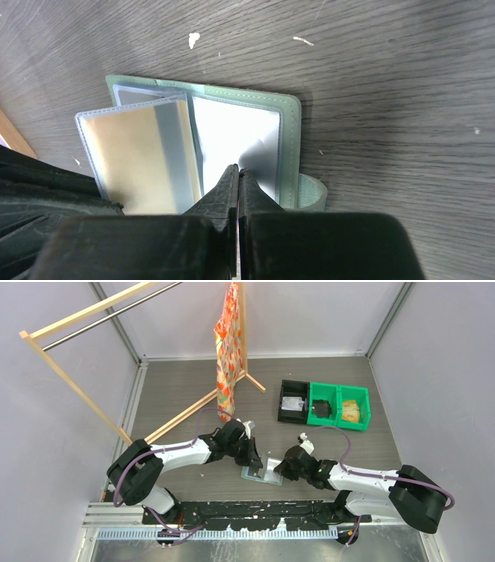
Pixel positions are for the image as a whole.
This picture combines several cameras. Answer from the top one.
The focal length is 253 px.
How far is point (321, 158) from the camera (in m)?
0.123
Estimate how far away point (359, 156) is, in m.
0.111
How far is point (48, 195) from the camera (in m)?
0.125
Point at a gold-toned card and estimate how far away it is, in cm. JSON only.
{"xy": [134, 157], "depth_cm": 14.2}
